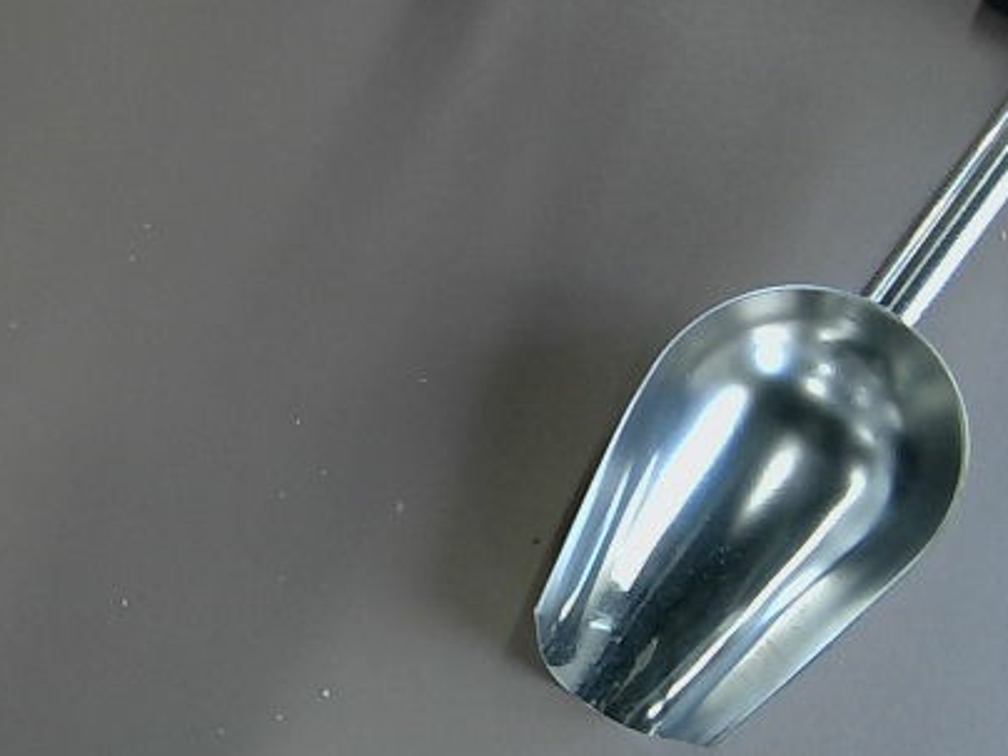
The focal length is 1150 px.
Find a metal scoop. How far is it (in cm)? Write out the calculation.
Location: (789, 450)
Endpoints: (744, 296), (950, 502)
Apparent size = sqrt((950 - 744)^2 + (502 - 296)^2) = 291 px
Real size: about 8.6 cm
Distance = focal length * real size / apparent size = 1150 * 8.6 / 291 = 34.0 cm
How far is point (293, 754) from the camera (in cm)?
36.4
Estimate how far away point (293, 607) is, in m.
0.370
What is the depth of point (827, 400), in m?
0.358
